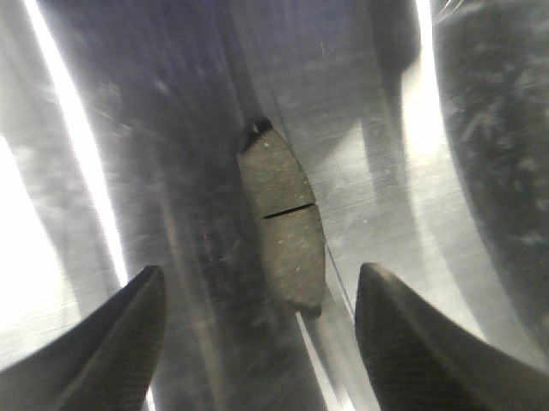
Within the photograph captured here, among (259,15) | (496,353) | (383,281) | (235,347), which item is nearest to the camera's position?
(496,353)

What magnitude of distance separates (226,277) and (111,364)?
17.4 cm

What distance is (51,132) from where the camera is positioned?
0.798 feet

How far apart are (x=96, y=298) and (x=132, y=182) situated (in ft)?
0.223

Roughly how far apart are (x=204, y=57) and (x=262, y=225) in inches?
4.38

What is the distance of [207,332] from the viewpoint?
246 millimetres

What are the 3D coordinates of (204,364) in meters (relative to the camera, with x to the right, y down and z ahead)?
(-0.039, 0.090, 0.244)

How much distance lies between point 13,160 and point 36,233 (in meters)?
0.044

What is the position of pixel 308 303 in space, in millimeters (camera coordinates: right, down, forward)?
(20, 58, 255)

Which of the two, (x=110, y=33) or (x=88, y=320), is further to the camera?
(x=110, y=33)

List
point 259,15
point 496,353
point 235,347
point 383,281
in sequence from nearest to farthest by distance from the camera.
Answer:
point 496,353 → point 383,281 → point 235,347 → point 259,15

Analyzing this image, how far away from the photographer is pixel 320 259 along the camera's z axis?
25.8 cm

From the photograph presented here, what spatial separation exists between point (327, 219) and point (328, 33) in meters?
0.122

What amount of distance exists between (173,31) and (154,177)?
0.306ft

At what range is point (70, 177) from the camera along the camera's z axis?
243 mm

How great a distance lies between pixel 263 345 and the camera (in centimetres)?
25.2

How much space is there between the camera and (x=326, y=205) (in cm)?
26.3

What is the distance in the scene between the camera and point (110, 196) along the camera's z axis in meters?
0.244

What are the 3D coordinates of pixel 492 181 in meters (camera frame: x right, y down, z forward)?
(0.142, -0.016, 0.282)

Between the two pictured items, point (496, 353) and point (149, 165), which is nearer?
point (496, 353)

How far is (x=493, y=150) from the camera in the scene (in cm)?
28.4

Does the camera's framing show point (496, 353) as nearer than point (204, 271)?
Yes

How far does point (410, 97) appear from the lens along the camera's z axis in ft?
0.916
